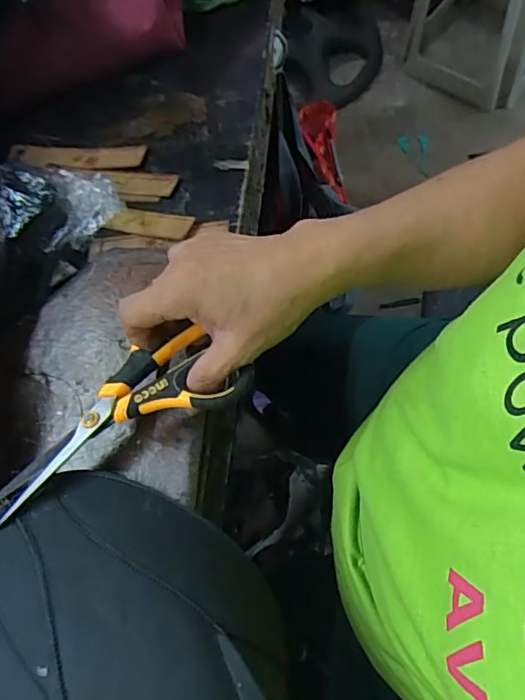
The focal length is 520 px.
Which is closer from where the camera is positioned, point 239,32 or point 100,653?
point 100,653

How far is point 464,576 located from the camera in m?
0.212

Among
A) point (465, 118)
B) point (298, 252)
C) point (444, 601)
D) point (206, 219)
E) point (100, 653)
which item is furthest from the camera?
point (465, 118)

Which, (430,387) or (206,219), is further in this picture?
(206,219)

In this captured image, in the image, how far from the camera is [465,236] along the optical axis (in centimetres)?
34.7

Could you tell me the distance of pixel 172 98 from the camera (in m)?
0.549

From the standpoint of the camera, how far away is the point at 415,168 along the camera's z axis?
151.9 cm

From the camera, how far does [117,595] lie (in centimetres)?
28.2

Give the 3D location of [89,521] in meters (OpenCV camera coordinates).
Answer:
(-0.105, 0.106, 0.315)

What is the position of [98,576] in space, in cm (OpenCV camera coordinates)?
(-9.4, 13.0, 28.9)

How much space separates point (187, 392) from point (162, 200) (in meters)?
0.221

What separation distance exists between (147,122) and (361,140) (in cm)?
111.5

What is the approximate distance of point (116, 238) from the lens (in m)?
0.481

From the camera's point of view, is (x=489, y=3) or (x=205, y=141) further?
(x=489, y=3)

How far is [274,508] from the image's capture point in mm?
1090

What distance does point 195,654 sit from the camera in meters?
0.262

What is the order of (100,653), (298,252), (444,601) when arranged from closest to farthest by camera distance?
(444,601) < (100,653) < (298,252)

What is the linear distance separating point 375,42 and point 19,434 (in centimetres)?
160.1

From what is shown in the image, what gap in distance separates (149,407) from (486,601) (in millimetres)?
229

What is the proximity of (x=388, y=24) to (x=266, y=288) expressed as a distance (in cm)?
162.4

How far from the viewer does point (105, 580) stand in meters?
0.288

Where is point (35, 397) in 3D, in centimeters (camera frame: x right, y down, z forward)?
(-16.5, 3.7, 39.4)

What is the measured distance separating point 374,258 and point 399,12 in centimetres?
168.9
